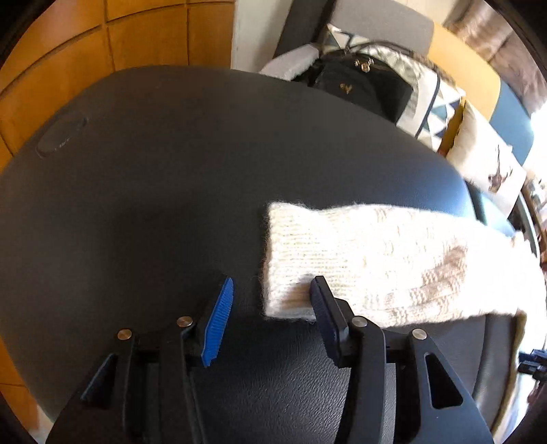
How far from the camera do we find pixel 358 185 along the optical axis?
0.170 meters

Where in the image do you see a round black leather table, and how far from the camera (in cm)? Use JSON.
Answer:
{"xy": [154, 188], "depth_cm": 14.4}

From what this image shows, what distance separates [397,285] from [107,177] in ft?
0.829

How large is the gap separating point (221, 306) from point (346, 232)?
96 mm

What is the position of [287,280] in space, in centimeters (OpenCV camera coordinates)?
(1.0, 3.0, 11.9)

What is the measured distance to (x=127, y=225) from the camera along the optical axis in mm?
125

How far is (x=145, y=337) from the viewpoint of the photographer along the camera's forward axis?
6.6 centimetres

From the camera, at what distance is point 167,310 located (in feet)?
0.339

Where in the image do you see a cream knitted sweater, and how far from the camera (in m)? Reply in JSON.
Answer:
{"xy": [376, 260], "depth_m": 0.132}

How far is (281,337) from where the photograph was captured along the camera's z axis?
10.5 cm

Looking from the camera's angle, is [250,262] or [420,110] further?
[420,110]

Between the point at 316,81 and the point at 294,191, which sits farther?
the point at 316,81

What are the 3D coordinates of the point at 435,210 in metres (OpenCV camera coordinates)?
(0.176, -0.020, 0.173)

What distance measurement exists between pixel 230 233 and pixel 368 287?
95 mm

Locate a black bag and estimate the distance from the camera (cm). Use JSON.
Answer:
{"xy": [359, 89], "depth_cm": 48.6}

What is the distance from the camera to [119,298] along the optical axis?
101 mm

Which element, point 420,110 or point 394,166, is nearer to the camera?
point 394,166

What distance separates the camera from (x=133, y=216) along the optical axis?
129 mm

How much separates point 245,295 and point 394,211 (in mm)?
136

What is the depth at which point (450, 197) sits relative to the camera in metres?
0.192
